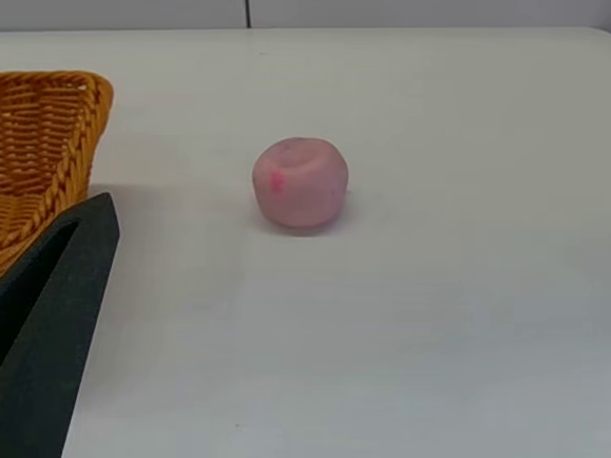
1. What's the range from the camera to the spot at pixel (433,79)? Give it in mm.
601 mm
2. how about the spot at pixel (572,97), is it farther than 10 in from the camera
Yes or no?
Yes
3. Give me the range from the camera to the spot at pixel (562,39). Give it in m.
0.663 m
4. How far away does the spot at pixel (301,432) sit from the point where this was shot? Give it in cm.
31.6 cm
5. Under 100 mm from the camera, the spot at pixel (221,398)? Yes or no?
No
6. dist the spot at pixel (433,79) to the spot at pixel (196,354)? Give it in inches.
14.0 in
